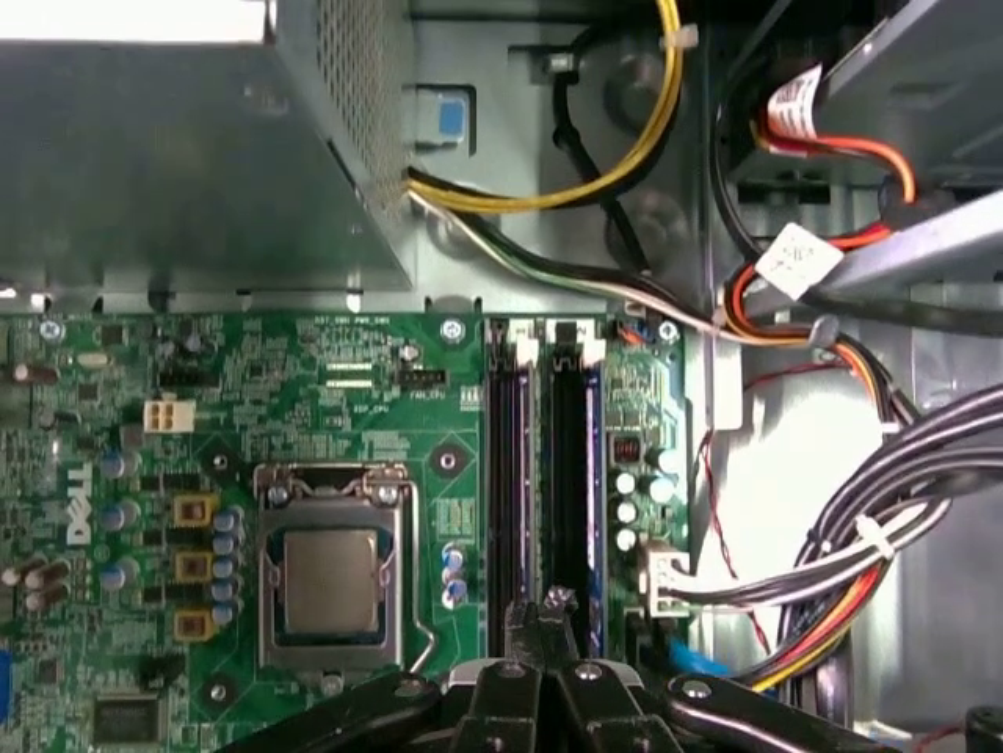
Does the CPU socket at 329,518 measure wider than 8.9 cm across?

no

